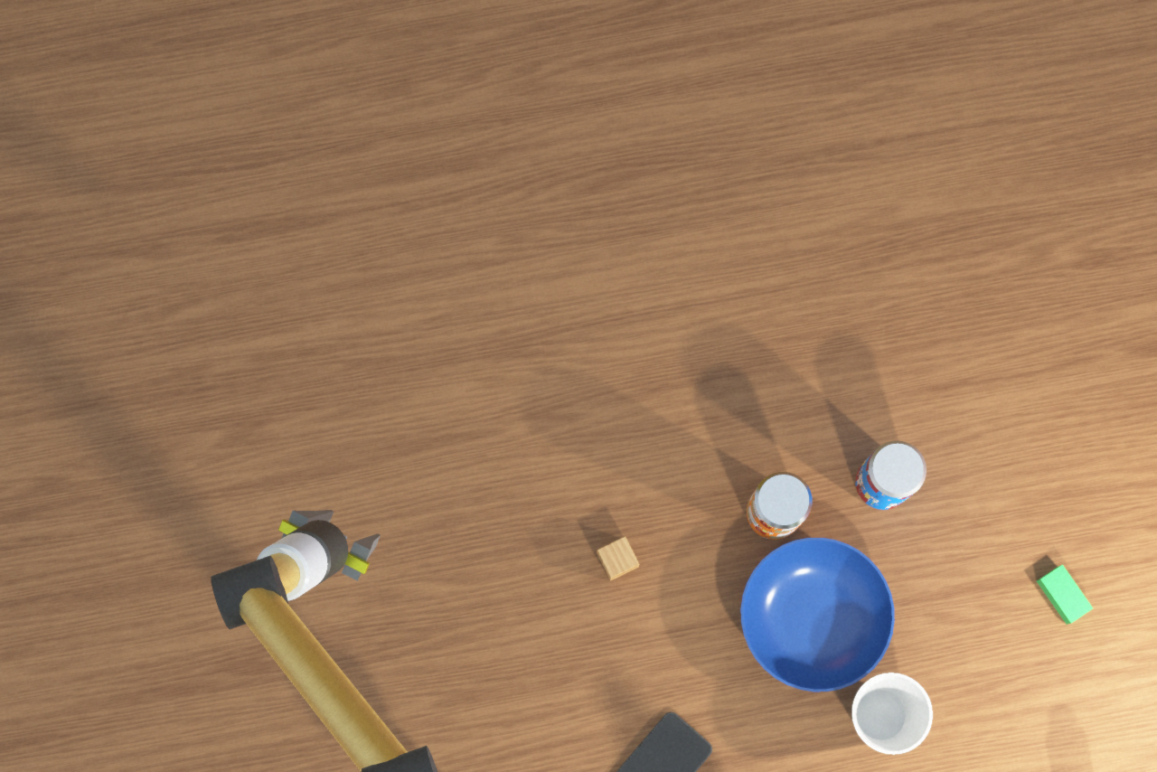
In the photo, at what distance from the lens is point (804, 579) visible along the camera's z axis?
2.389m

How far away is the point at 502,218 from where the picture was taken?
2475mm

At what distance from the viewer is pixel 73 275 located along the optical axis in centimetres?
246.2

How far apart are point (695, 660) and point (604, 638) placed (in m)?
0.111

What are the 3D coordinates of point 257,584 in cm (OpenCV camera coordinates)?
(-29.1, 18.0, 181.7)

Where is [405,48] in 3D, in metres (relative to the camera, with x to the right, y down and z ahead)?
(-0.217, -0.423, 2.515)

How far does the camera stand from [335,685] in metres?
1.715

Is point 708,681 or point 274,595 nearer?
point 274,595

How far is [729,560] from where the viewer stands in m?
2.399

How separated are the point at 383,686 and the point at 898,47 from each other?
39.84 inches

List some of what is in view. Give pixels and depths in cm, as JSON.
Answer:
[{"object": "can", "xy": [779, 505], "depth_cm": 228.7}, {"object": "cup", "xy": [892, 713], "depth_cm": 236.2}]

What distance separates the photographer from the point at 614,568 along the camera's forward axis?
7.741 feet

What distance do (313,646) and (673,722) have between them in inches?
28.01

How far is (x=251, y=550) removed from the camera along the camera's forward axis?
240.1cm

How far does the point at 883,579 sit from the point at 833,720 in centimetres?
17.8

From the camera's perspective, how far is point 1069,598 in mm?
2366

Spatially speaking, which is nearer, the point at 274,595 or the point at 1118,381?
the point at 274,595
